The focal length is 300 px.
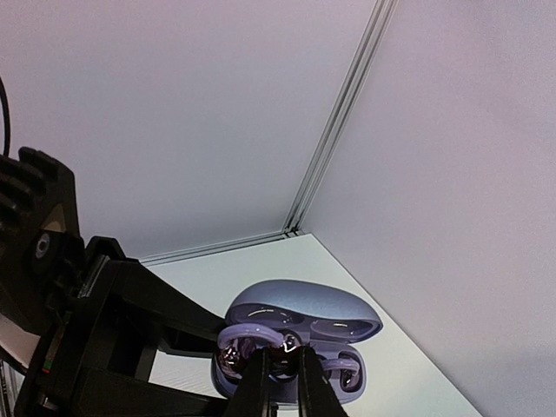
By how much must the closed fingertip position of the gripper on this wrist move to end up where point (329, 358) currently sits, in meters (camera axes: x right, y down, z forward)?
(0.017, 0.003, 0.006)

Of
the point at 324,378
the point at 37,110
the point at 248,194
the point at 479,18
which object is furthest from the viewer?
the point at 248,194

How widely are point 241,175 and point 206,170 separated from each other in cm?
8.8

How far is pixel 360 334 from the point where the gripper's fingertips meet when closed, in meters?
0.032

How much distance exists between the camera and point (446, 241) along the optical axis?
514mm

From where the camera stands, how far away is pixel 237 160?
59.6cm

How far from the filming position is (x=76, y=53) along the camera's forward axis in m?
0.298

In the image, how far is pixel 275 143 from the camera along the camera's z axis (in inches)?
24.84

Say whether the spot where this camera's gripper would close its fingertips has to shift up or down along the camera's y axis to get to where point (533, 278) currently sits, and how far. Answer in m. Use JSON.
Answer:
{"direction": "down", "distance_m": 0.072}

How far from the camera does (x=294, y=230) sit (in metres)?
0.840

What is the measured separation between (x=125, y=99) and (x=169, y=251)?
360mm

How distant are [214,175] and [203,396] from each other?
0.520 meters

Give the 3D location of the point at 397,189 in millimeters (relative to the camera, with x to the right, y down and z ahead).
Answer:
(249, -38, 592)

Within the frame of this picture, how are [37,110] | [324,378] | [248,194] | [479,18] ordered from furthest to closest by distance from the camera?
[248,194] → [479,18] → [37,110] → [324,378]

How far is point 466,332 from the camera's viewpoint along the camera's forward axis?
482mm

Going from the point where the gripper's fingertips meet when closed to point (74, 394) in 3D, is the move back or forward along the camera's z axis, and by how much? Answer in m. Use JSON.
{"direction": "back", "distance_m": 0.018}

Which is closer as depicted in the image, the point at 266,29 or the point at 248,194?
the point at 266,29

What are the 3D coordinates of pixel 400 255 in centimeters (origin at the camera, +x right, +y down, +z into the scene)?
(26.3, 10.4, 60.0)

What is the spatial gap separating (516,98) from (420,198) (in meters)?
0.277

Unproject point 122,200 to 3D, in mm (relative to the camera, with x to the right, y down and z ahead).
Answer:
(-283, -13, 486)

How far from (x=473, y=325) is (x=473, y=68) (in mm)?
493

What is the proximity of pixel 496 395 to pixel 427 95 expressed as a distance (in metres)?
0.642

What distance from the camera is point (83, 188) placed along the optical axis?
0.422m

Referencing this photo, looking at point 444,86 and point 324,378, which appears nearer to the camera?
point 324,378

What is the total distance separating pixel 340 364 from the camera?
97mm

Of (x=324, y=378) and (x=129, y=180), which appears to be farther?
(x=129, y=180)

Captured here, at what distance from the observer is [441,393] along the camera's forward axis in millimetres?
465
